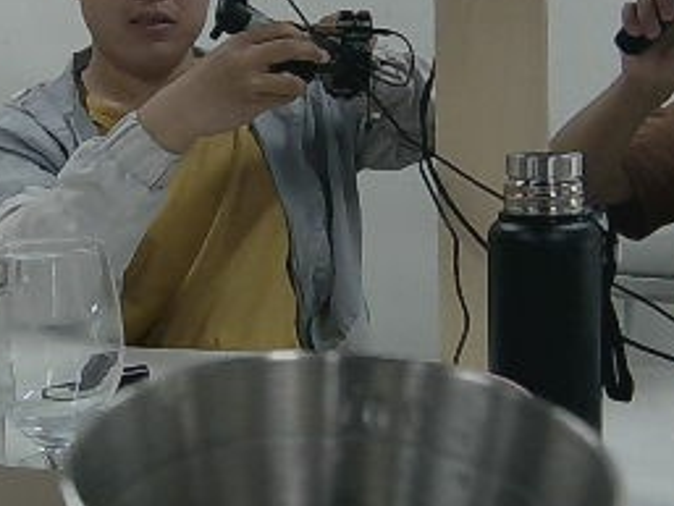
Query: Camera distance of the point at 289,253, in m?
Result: 1.414 meters
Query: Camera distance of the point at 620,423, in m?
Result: 0.998 meters
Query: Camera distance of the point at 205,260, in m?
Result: 1.396 meters
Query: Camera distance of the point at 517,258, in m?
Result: 0.772 meters
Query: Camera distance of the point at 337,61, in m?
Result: 1.170 meters
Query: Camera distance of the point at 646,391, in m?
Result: 1.086 meters
